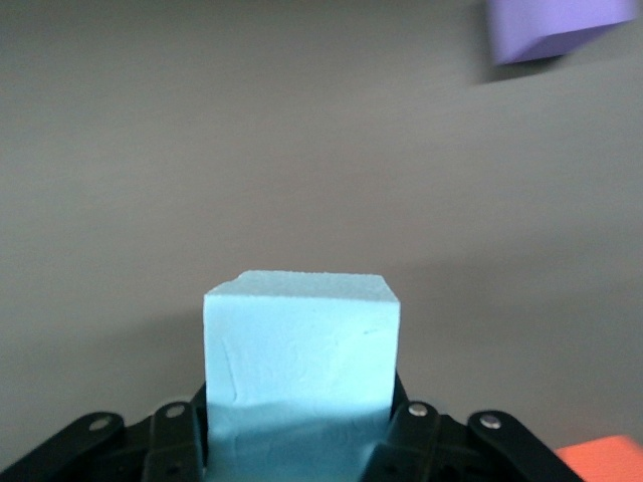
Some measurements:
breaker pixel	No breaker in view.
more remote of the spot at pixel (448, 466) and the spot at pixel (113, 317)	spot at pixel (113, 317)
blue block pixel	(299, 363)
